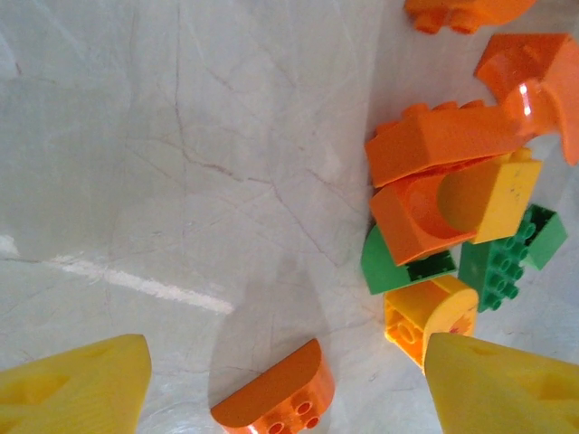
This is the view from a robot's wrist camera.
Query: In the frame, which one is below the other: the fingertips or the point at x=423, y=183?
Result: the fingertips
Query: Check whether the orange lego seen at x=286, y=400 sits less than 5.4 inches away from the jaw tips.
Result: yes
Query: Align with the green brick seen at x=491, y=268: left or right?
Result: right
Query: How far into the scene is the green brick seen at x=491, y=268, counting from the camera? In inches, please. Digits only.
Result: 8.1
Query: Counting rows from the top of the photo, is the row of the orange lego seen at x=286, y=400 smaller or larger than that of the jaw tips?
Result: larger
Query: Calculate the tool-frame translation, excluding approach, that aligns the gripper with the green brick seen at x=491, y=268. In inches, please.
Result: right: 4.8, then down: 1.8
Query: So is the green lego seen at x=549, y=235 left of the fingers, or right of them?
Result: right
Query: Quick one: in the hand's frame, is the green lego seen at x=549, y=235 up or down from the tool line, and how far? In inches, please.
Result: down: 1.6
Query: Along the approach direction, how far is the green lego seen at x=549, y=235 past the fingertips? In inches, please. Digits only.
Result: 5.3
